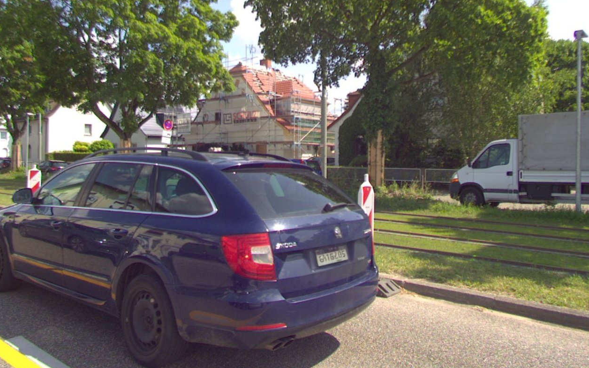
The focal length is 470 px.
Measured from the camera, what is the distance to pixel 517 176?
1389 centimetres

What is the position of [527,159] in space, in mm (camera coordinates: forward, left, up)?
(13624, -6641, 710)

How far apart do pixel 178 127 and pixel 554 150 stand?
36.1 m

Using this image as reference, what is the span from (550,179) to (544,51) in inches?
153

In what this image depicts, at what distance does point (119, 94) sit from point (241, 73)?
633 inches

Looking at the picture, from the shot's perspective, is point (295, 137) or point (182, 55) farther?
point (295, 137)

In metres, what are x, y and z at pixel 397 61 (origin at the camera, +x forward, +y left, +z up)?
(19.39, -4.28, 5.00)

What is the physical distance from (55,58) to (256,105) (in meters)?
17.8

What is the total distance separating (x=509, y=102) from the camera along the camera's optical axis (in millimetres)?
20647

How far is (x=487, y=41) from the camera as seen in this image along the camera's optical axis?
13.9 m

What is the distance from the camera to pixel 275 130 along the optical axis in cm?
3772

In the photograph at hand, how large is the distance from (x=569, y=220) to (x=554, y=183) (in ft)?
7.21

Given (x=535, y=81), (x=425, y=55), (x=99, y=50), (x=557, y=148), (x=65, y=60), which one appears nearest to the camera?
(x=557, y=148)

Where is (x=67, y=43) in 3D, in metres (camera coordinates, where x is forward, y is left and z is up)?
(24.01, 12.13, 7.27)

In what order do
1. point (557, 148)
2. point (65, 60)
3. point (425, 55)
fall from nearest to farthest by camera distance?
point (557, 148) → point (425, 55) → point (65, 60)

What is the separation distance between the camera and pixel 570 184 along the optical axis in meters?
13.0

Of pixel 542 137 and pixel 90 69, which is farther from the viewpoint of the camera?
pixel 90 69

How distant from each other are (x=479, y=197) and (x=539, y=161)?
198cm

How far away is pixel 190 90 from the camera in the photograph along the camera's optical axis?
106 ft

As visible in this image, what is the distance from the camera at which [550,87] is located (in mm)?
20577

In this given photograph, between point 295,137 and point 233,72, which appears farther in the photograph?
point 233,72

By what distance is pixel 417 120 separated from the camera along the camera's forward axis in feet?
77.7

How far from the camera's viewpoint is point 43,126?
196 feet
